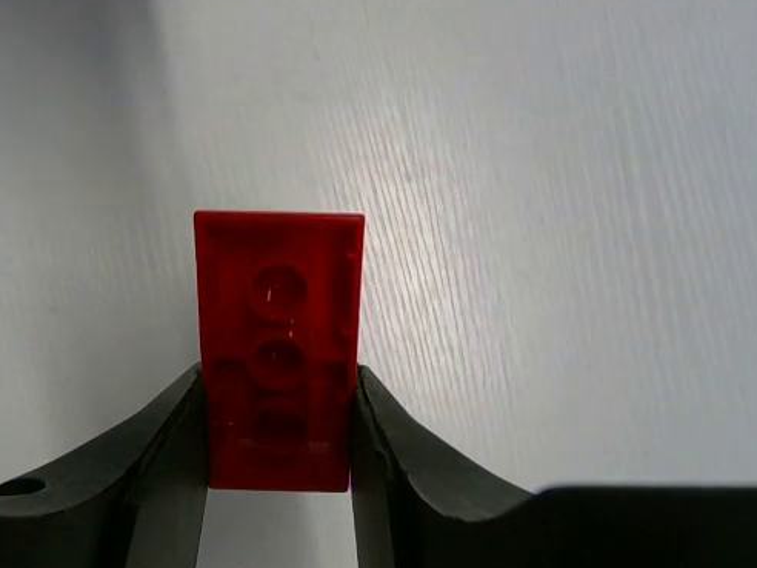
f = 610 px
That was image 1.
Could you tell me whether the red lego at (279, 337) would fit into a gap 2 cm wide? No.
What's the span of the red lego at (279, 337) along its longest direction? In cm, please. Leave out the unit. 6.1
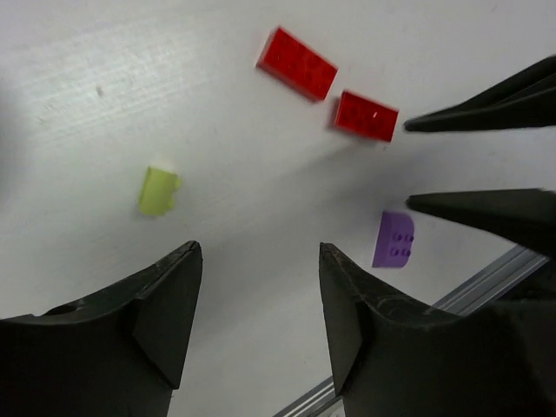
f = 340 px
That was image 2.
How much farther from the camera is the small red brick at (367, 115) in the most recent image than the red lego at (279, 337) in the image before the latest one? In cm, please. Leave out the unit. 18.8
